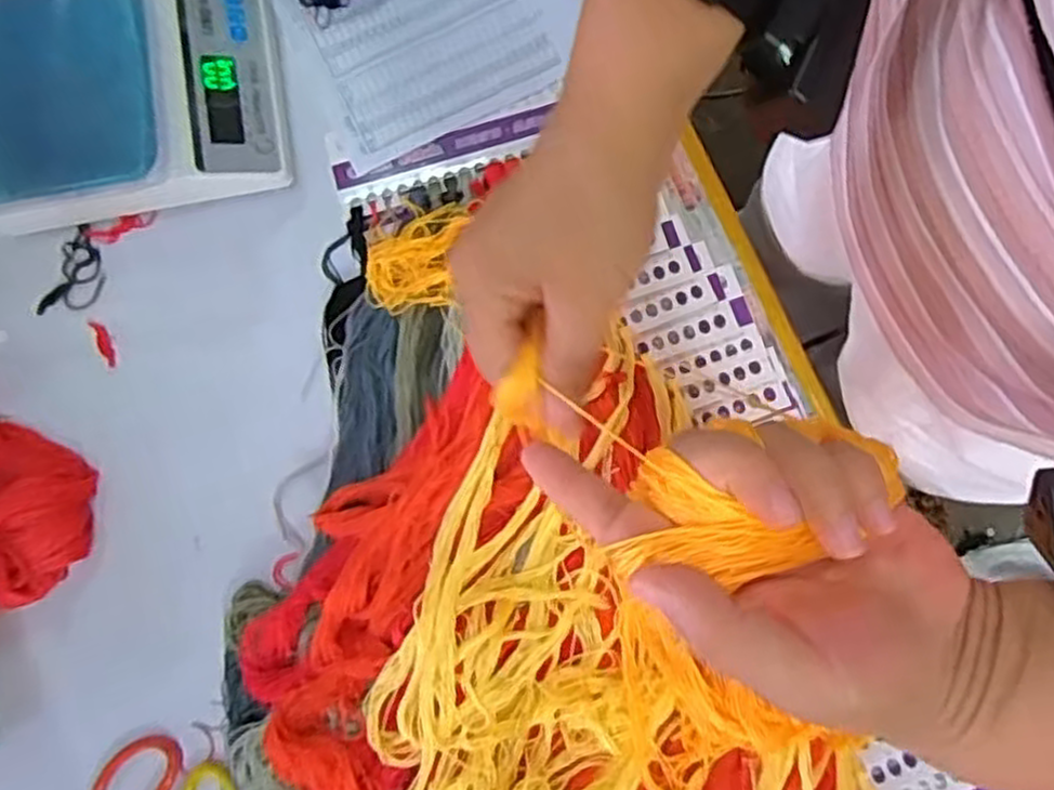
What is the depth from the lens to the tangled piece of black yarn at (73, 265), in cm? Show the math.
Edge pixels: (82, 226), (43, 316)
Actual size parallel to the image plane ≈ 8.0 cm
Size in the image = √((82 - 43)² + (316 - 226)²) = 98 px
Focal length ≈ 810 px
Distance from the camera = focal length × actual size / size in the image = 810 × 8.0 / 98 = 66.1 cm
